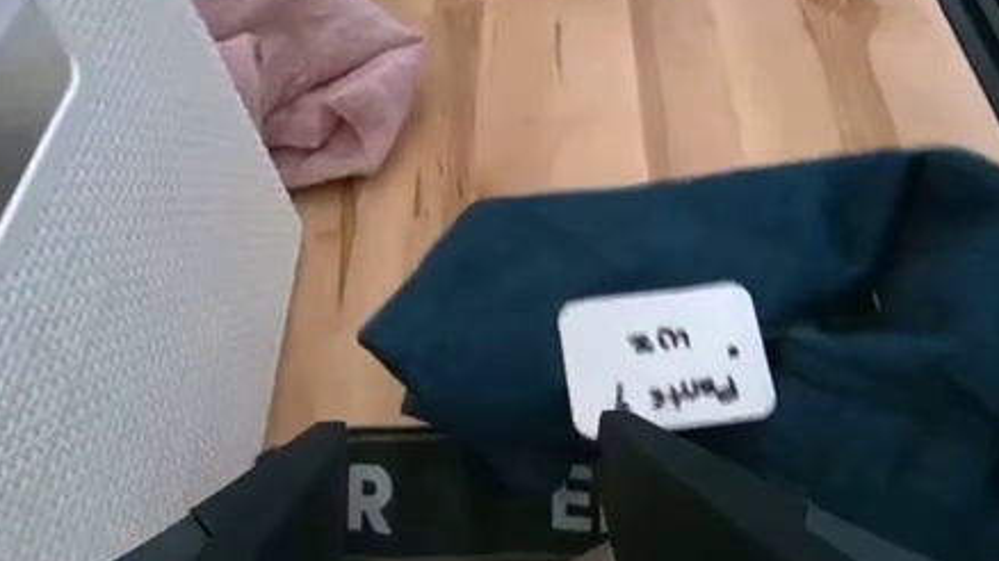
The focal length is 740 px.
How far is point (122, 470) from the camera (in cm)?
23.5
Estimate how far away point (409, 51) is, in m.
0.42
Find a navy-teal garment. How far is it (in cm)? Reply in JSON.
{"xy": [858, 345], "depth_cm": 17.8}
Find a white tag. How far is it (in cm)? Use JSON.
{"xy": [671, 359], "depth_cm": 19.2}
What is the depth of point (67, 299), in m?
0.22
